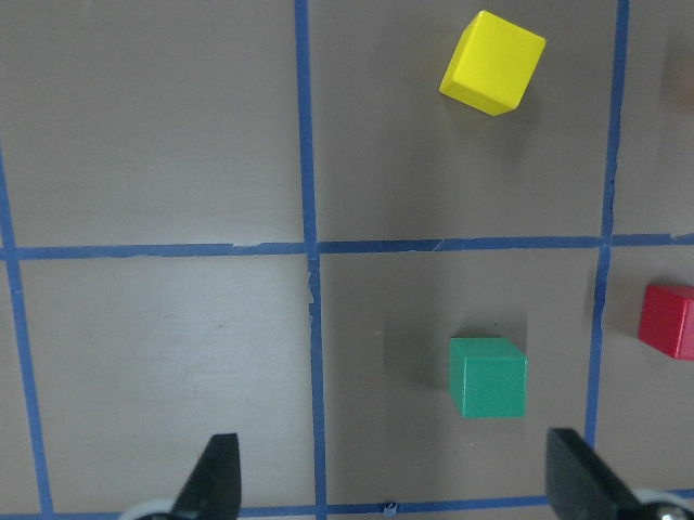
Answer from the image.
Question: What about the red block, within 100 mm of the jaw tips?
Answer: no

